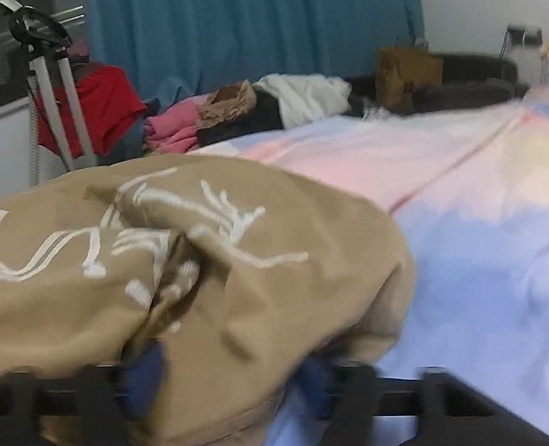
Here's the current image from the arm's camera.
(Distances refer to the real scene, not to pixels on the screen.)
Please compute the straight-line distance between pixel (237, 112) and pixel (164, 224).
I get 40.0 inches.
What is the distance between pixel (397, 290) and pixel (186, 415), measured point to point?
My estimate is 4.2 inches.
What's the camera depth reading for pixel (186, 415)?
The camera is 5.0 inches from pixel (186, 415).
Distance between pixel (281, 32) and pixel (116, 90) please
Just about 32.6 inches.
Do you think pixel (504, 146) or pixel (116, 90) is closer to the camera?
Going with pixel (504, 146).
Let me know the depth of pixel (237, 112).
44.8 inches.
